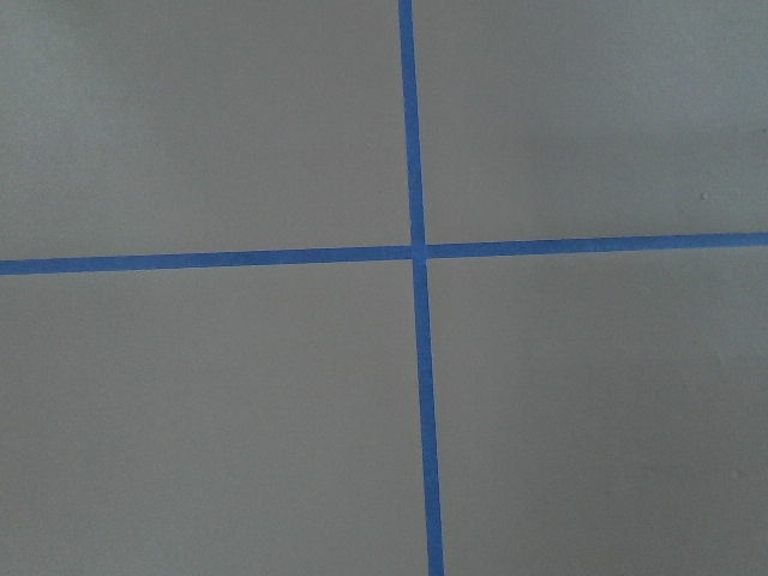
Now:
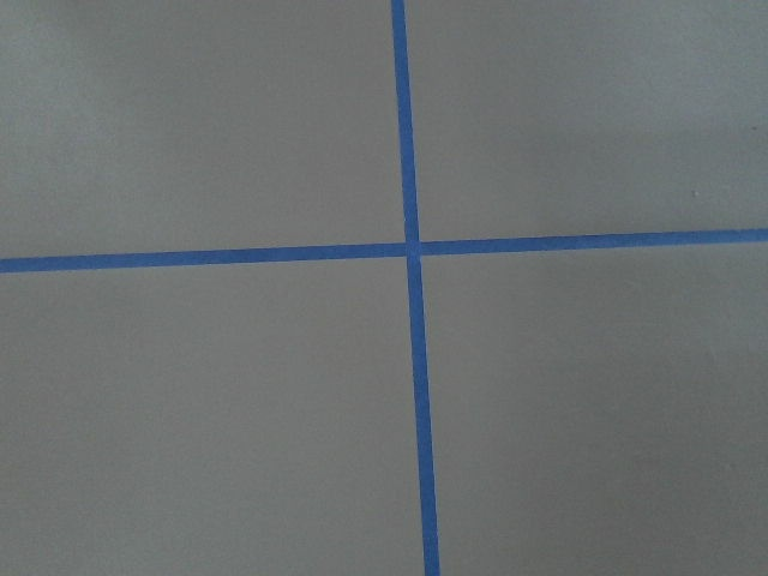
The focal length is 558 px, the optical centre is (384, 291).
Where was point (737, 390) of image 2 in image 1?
[745, 395]
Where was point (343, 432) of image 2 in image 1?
[348, 436]
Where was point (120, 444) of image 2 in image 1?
[124, 447]
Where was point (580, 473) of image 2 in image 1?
[586, 478]
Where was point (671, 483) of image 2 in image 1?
[677, 488]
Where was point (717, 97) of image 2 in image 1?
[727, 99]
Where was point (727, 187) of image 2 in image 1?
[737, 190]
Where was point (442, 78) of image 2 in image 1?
[448, 79]
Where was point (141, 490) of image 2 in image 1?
[144, 493]
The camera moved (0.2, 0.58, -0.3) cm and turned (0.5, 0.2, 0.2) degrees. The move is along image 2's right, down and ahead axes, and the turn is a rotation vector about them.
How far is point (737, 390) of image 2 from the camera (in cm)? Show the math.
In image 1: (745, 395)
Lens distortion: small
With the camera's turn undone = (745, 395) rotated by (-0.5, -0.2, -0.2) degrees = (743, 399)
Parallax in y = 399 - 390 = 9 px, too small to triangulate
Estimated depth ≈ 37.8 cm
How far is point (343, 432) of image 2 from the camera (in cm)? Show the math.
In image 1: (348, 436)
Lens distortion: small
With the camera's turn undone = (348, 436) rotated by (-0.5, -0.2, -0.2) degrees = (346, 441)
Parallax in y = 441 - 432 = 9 px, too small to triangulate
Estimated depth ≈ 36.8 cm
